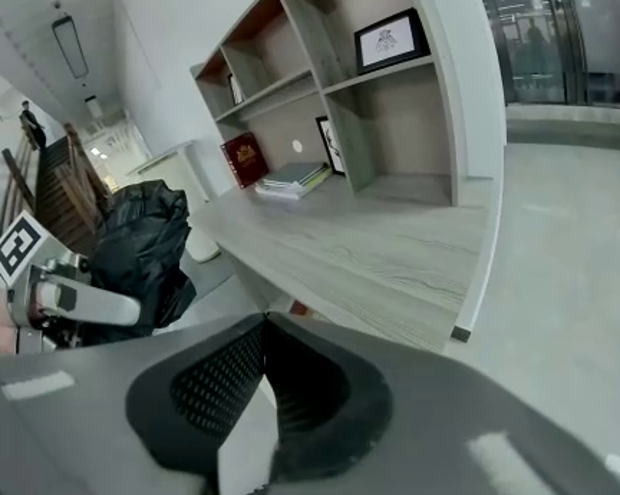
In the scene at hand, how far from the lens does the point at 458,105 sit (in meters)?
0.337

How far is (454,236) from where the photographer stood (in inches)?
14.24

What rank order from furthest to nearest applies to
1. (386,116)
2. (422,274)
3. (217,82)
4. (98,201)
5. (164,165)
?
(98,201)
(164,165)
(217,82)
(386,116)
(422,274)

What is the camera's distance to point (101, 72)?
159.7 cm

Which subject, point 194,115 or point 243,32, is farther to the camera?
point 194,115

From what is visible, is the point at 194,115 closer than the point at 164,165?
No

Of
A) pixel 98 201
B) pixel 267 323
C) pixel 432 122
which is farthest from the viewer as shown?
pixel 98 201

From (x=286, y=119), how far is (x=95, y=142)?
15.304 ft

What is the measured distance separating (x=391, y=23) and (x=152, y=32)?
1.597 m

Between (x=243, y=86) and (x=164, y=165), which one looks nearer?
(x=243, y=86)

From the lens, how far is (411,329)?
27.4 centimetres

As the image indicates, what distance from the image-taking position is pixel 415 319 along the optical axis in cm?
28.2

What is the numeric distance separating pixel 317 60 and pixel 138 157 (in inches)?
185.32

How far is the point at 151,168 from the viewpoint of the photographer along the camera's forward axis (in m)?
0.967

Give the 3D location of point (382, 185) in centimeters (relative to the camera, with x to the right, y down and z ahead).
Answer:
(20.0, -16.2, 57.1)

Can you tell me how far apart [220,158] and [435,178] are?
1.289m

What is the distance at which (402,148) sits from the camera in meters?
0.538

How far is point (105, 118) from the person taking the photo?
99.92 inches

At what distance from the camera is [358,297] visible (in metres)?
0.338

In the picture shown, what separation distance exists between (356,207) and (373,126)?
239mm

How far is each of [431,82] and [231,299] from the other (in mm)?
1265

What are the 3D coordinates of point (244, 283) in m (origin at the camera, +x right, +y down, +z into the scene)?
(-0.347, 0.201, 1.138)

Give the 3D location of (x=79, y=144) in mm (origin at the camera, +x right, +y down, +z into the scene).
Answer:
(-4135, -1744, 2276)
